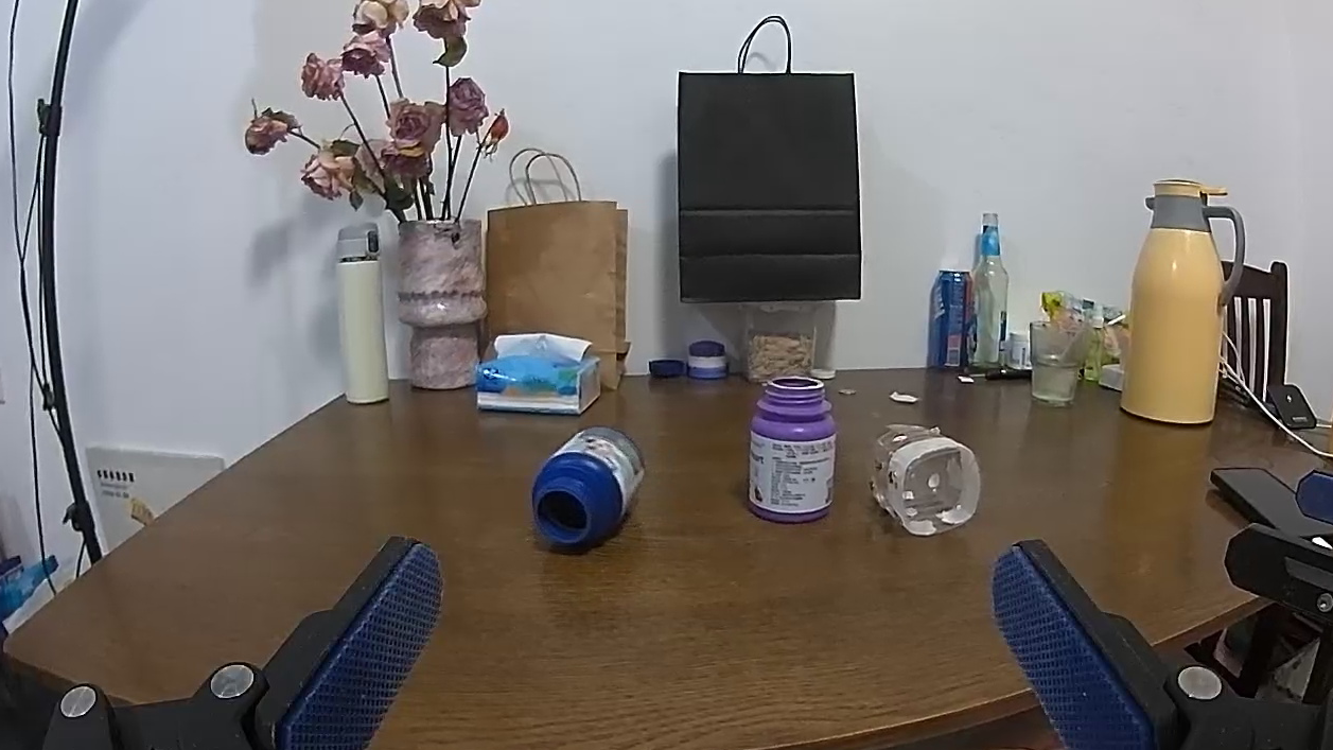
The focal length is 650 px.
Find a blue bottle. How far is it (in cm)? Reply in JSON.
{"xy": [586, 484], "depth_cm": 40.4}
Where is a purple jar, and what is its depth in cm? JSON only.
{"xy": [792, 431], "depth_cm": 45.8}
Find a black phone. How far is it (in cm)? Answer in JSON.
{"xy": [1263, 499], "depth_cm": 40.6}
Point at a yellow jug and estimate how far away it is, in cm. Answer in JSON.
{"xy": [1181, 288], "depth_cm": 66.1}
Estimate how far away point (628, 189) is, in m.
0.968
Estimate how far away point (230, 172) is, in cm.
86.1
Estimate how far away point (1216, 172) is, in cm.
111.6
